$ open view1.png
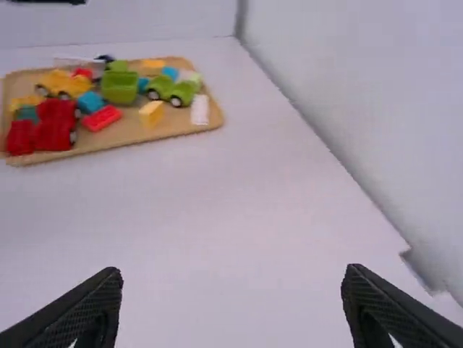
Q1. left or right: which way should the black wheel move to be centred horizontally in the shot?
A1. right

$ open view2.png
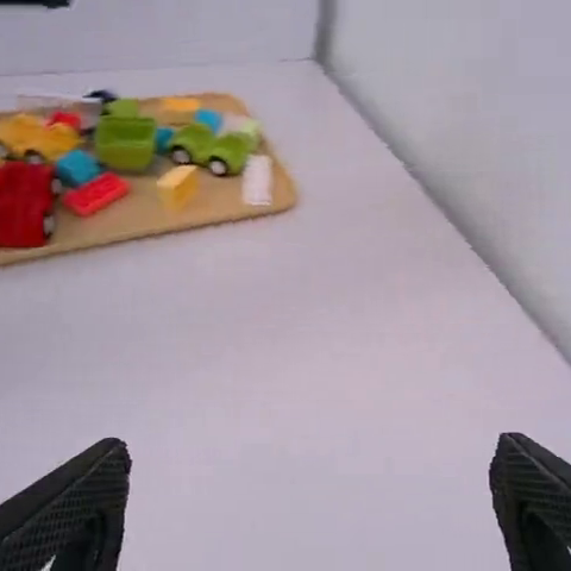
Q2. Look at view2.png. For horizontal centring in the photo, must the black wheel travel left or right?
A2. right

